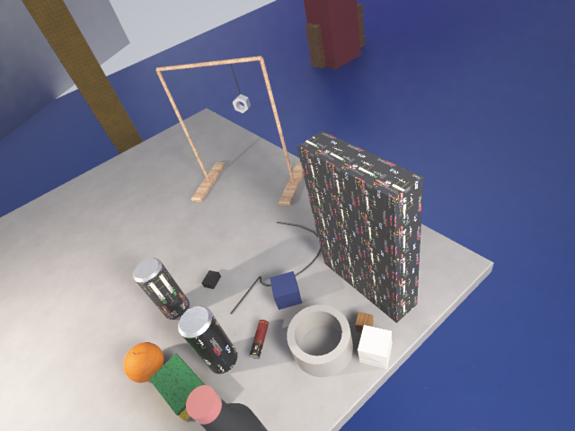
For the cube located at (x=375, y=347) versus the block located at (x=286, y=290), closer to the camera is the cube.
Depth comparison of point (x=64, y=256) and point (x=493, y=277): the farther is point (x=493, y=277).
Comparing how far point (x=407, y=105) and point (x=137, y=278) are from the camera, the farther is point (x=407, y=105).
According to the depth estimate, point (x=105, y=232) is 96.1 cm from the camera.
